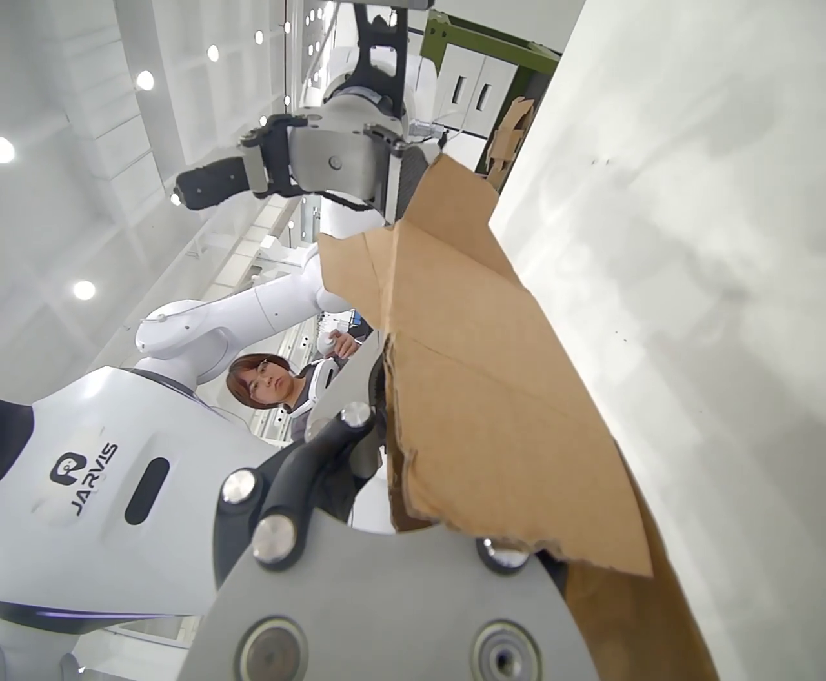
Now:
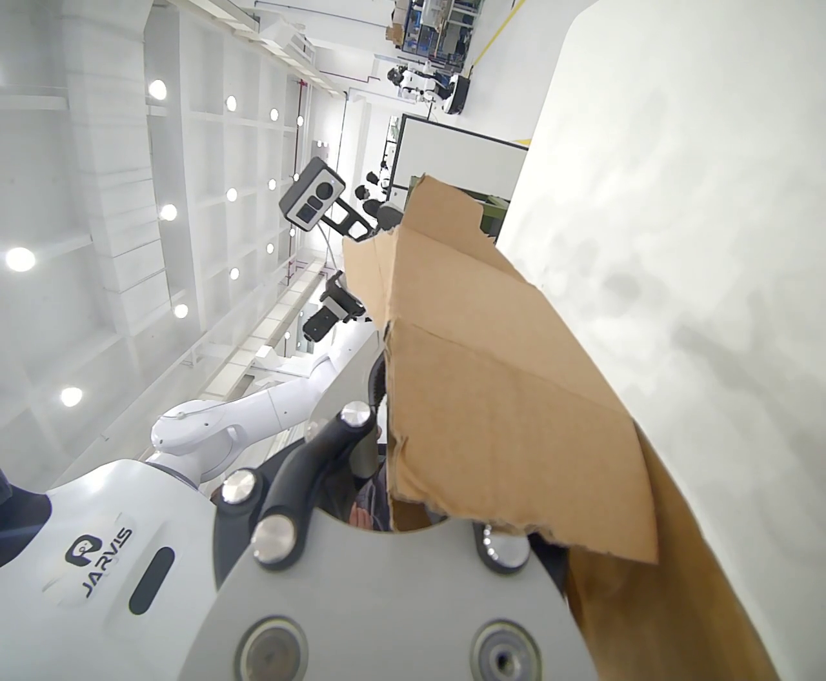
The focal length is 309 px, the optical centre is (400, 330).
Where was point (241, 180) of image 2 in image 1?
[222, 34]
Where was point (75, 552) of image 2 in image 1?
[59, 470]
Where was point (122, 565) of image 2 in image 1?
[112, 481]
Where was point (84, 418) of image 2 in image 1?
[104, 310]
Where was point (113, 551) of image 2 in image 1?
[100, 467]
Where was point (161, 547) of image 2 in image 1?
[153, 457]
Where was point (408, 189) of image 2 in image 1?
[423, 36]
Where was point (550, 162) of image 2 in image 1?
out of view
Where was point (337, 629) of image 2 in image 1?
on the gripper
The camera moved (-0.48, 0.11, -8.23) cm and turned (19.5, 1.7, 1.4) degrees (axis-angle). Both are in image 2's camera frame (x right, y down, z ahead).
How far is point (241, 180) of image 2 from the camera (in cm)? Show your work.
Match in image 1: (222, 34)
Lens distortion: too large to triangulate
Depth by eye ≈ 569.6 cm
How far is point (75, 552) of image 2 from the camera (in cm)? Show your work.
Match in image 1: (59, 470)
Lens distortion: too large to triangulate
Depth by eye ≈ 29.5 cm
